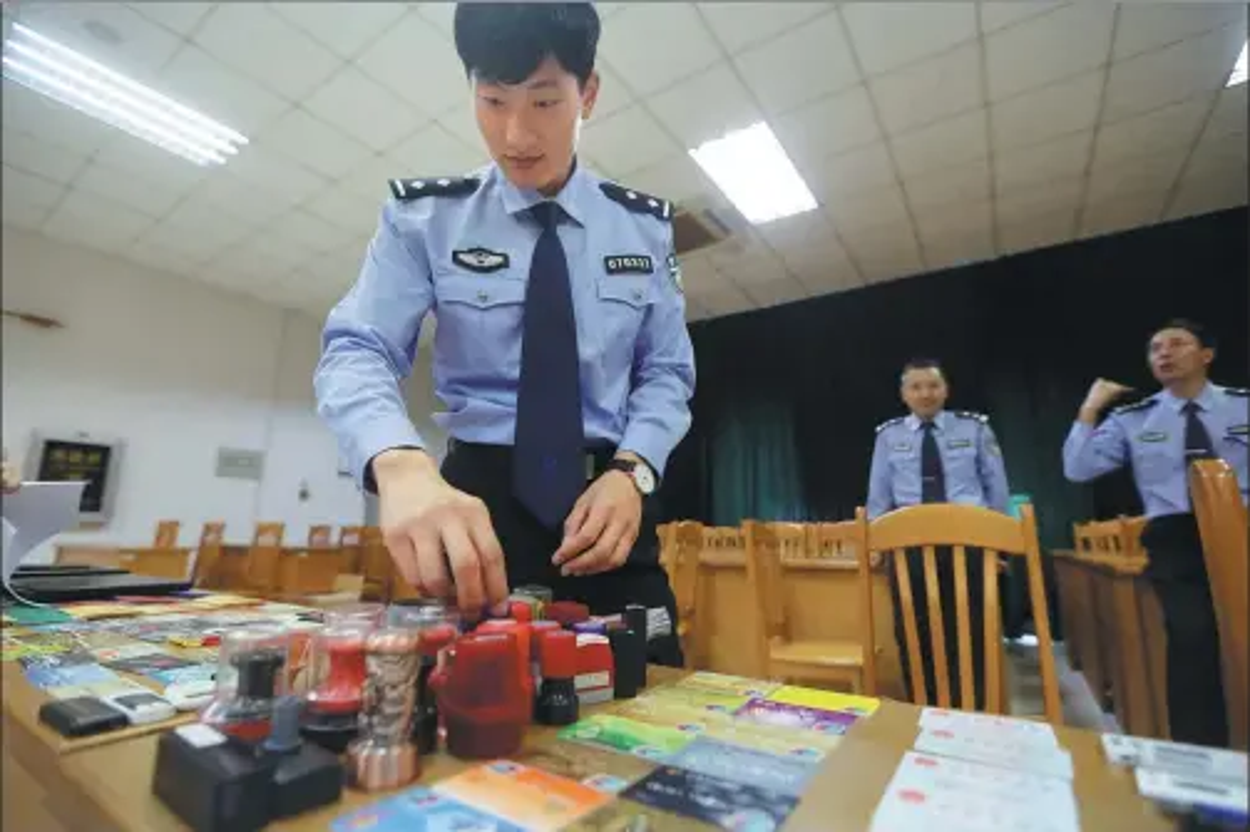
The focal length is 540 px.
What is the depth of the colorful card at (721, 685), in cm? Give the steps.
Edges: (680, 678), (771, 691)
Physical size ≈ 8.9 cm
Size in pixels = √((771 - 680)² + (691 - 678)²) = 92 px
Distance from the camera = focal length · physical size / size in pixels = 540 · 8.9 / 92 = 52.2 cm
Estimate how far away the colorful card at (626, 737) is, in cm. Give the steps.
Edges: (560, 733), (693, 737)
Physical size ≈ 9.4 cm
Size in pixels = √((693 - 560)² + (737 - 733)²) = 133 px
Distance from the camera = focal length · physical size / size in pixels = 540 · 9.4 / 133 = 38.2 cm
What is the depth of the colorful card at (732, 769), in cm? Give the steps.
Edges: (679, 749), (809, 780)
Physical size ≈ 8.2 cm
Size in pixels = √((809 - 679)² + (780 - 749)²) = 134 px
Distance from the camera = focal length · physical size / size in pixels = 540 · 8.2 / 134 = 33.0 cm
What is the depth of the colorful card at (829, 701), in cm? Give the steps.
Edges: (769, 691), (877, 708)
Physical size ≈ 9.6 cm
Size in pixels = √((877 - 769)² + (708 - 691)²) = 109 px
Distance from the camera = focal length · physical size / size in pixels = 540 · 9.6 / 109 = 47.6 cm
